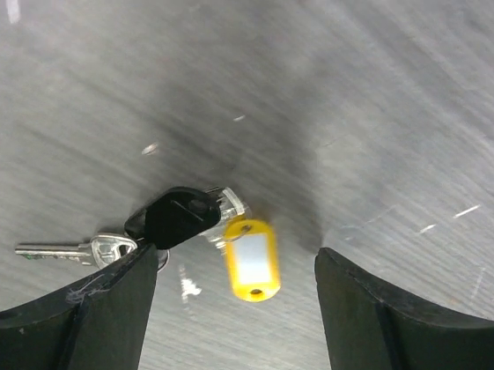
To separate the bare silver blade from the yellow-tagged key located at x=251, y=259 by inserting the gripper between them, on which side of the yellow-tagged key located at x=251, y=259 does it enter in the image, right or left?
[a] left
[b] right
a
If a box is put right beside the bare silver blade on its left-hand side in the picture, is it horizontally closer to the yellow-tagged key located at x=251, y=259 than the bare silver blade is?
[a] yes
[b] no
b
